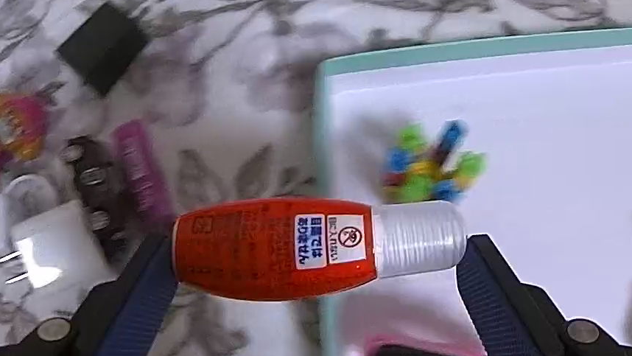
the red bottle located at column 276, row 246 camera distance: 10 cm
